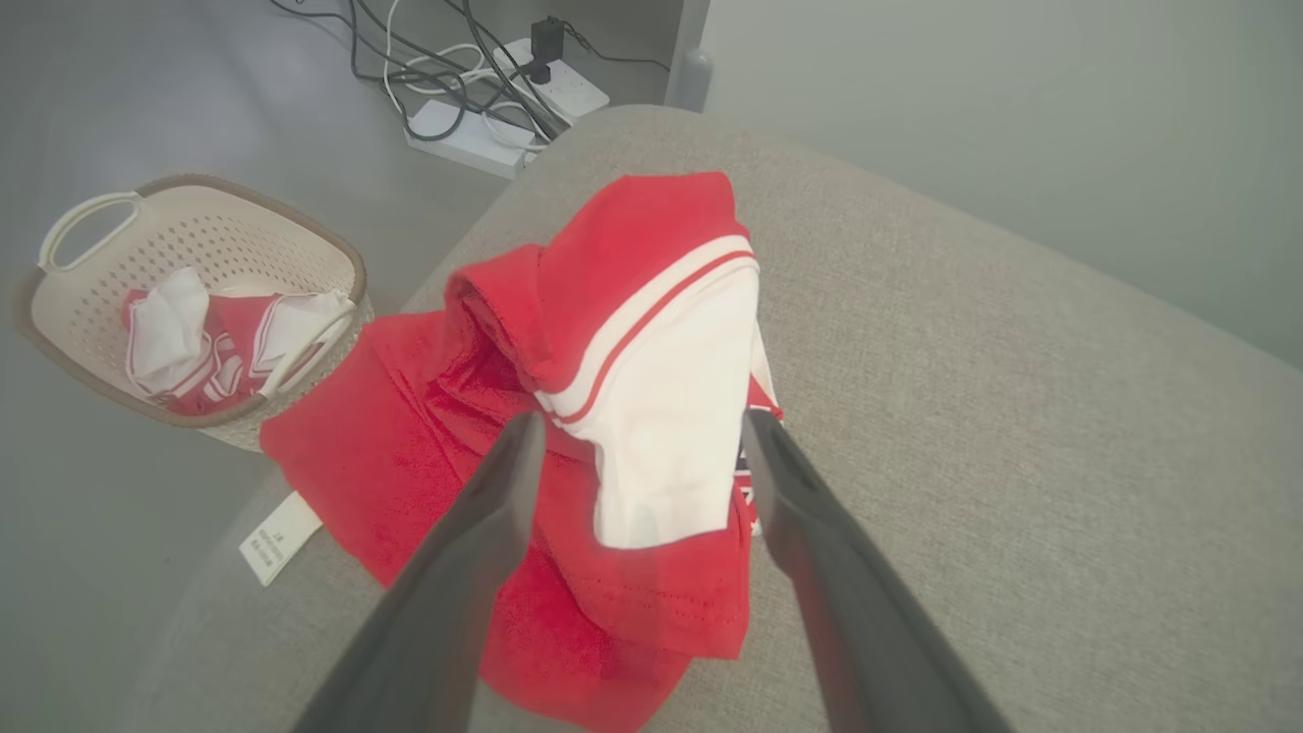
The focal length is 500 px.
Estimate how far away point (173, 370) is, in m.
0.507
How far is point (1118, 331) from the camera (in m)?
0.300
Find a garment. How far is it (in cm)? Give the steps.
Pixel: (622, 599)
Opposite edges: (462, 270), (740, 644)
Span in the image = √((740 − 462)² + (644 − 270)²) = 466 px
True span ≈ 14.7 cm
Distance = focal length × true span / span in the image = 500 × 14.7 / 466 = 15.8 cm
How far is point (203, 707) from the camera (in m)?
0.174
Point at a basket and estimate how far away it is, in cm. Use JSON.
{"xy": [201, 225], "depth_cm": 56.8}
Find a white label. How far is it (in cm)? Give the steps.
Pixel: (287, 527)
Opposite edges: (251, 567), (310, 508)
Span in the image = √((310 − 251)² + (567 − 508)²) = 83 px
True span ≈ 3.1 cm
Distance = focal length × true span / span in the image = 500 × 3.1 / 83 = 18.7 cm
